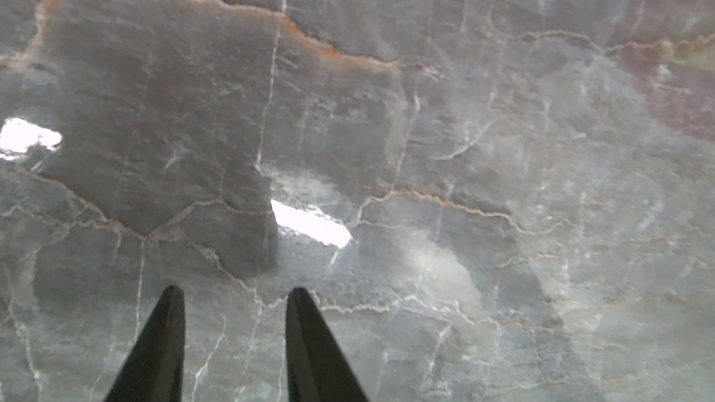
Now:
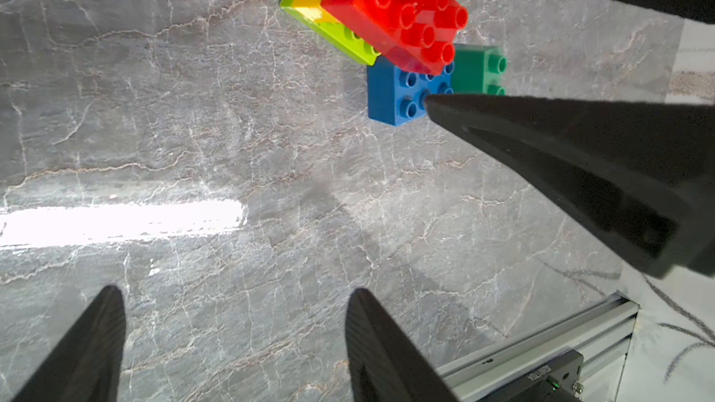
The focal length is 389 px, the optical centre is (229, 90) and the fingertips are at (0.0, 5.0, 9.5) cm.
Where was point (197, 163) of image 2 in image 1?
[571, 241]
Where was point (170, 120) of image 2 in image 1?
[567, 173]
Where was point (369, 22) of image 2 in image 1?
out of view
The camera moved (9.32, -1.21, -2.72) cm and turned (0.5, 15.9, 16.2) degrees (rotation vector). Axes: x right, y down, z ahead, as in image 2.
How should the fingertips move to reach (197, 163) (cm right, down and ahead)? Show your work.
Match in image 1: (571, 241)
Lens distortion: small
With the camera's turn undone = (571, 241) rotated by (-0.5, -15.9, -16.2) degrees = (437, 147)
Parallax in x = 437 - 197 = 240 px
Pixels from centre = 437 - 229 = 208 px
Depth = (focal length * move right - pixels from centre * move ahead) / parallax = (389 * 9.32 - 208 * (-2.72)) / 240 = (3625.48 - (-565.76)) / 240 = 4191.24 / 240 = 17.5 cm
Right of the camera: about -1.4 cm
Down from the camera: about 3.1 cm
From the fingertips = (right, down, depth) - fingertips = (-1.4, 3.1, 17.5) - (0.0, 5.0, 9.5) = (-1.4, -1.9, 8.0) cm
Would the fingertips close on that exact spot? no
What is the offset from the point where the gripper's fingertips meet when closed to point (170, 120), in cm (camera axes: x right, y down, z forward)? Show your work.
Match in image 1: (567, 173)
Lens distortion: small
With the camera's turn undone = (567, 173) rotated by (-0.5, -15.9, -16.2) degrees = (420, 94)
Parallax in x = 420 - 170 = 250 px
Pixels from centre = 420 - 229 = 191 px
Depth = (focal length * move right - pixels from centre * move ahead) / parallax = (389 * 9.32 - 191 * (-2.72)) / 250 = (3625.48 - (-519.52)) / 250 = 4145 / 250 = 16.6 cm
Right of the camera = (x - centre x) * depth / focal length = (170 - 229) * 16.6 / 389 = -2.5 cm
Down from the camera = (y - centre y) * depth / focal length = (120 - 90) * 16.6 / 389 = 1.3 cm
From the fingertips = (right, down, depth) - fingertips = (-2.5, 1.3, 16.6) - (0.0, 5.0, 9.5) = (-2.5, -3.7, 7.1) cm
Would the fingertips close on that exact spot? no
